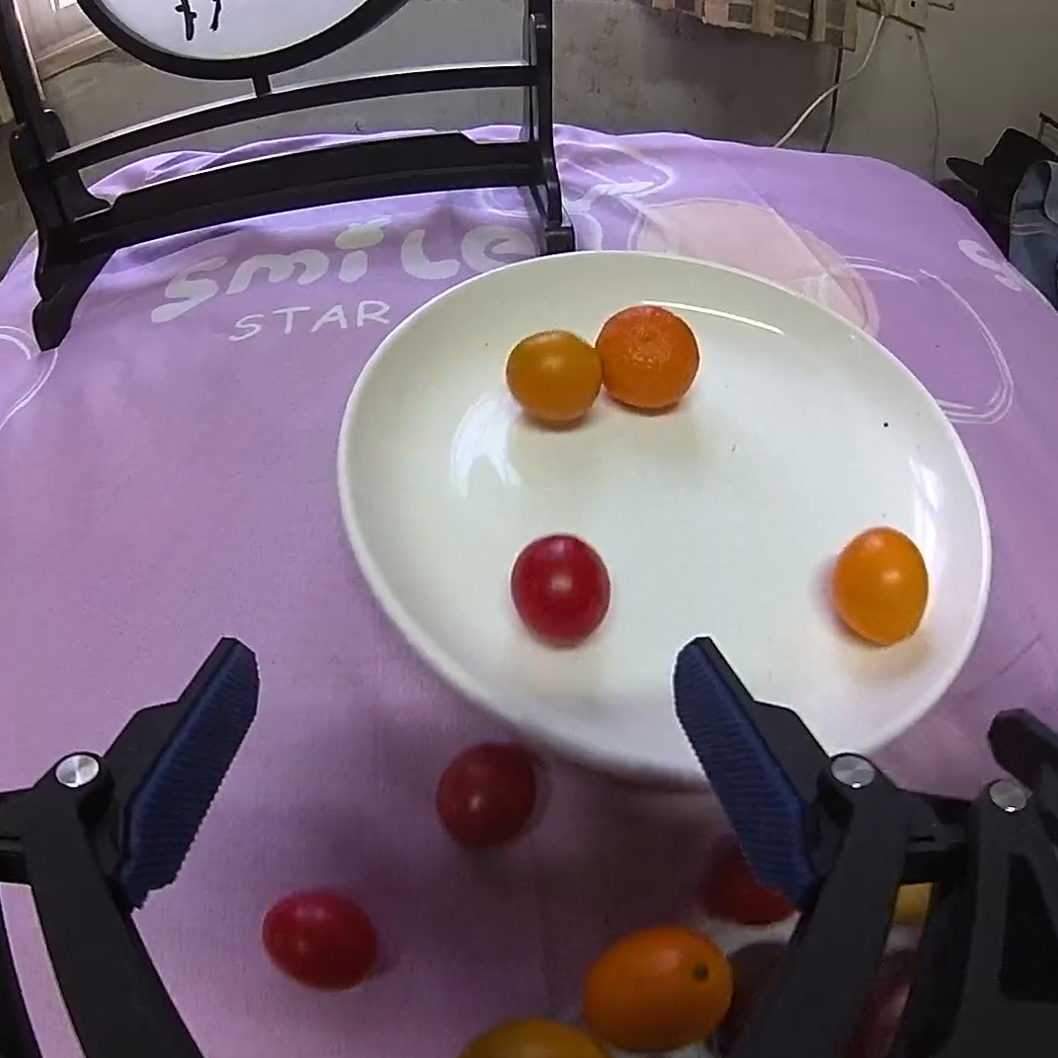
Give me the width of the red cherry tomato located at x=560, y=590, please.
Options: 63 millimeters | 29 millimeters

29 millimeters

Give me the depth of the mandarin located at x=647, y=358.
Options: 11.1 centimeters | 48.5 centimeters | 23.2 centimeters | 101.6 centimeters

23.2 centimeters

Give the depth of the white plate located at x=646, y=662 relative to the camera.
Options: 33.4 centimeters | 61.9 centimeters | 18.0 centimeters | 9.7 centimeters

18.0 centimeters

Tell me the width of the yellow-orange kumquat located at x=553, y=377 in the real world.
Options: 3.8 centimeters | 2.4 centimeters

3.8 centimeters

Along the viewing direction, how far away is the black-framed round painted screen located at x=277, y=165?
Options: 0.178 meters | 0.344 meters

0.344 meters

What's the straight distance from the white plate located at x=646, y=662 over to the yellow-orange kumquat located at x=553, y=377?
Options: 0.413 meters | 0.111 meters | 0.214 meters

0.111 meters

